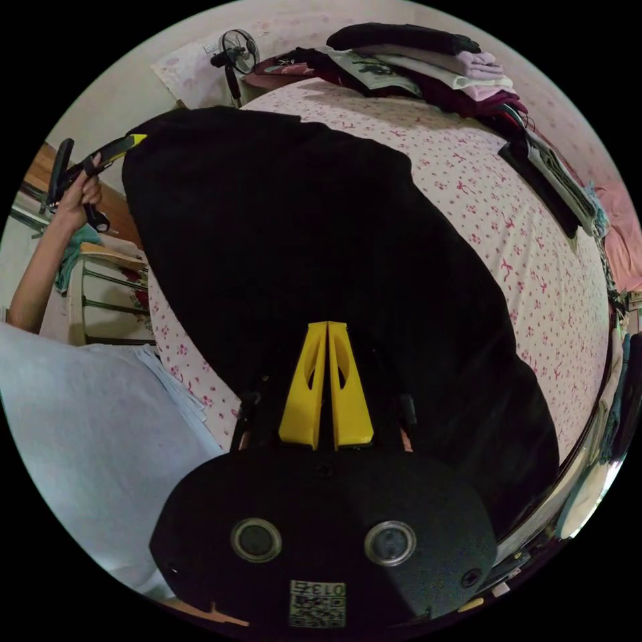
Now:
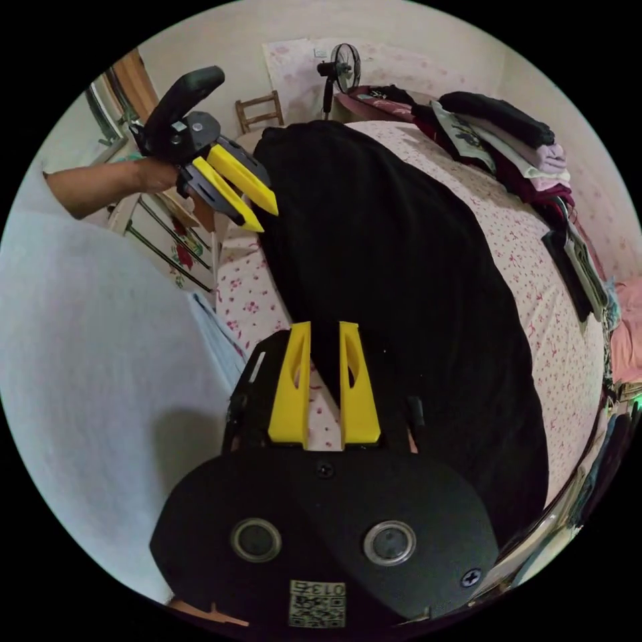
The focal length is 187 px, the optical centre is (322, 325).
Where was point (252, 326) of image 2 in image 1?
[188, 367]
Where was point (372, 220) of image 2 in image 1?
[254, 214]
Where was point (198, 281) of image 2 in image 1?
hidden
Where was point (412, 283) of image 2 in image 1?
[311, 272]
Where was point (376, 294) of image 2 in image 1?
[272, 303]
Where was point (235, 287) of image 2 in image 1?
[167, 335]
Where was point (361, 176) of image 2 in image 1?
[240, 166]
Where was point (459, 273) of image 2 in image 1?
[374, 235]
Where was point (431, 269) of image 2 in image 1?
[334, 244]
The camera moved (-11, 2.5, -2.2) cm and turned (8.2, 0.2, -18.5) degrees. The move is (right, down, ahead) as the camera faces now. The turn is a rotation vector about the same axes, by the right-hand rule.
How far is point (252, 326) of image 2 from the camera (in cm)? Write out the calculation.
Match in image 1: (188, 367)
Lens distortion: too large to triangulate
Depth: about 23.4 cm
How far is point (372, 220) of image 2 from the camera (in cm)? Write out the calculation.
Match in image 1: (254, 214)
Lens distortion: too large to triangulate
Depth: about 23.5 cm
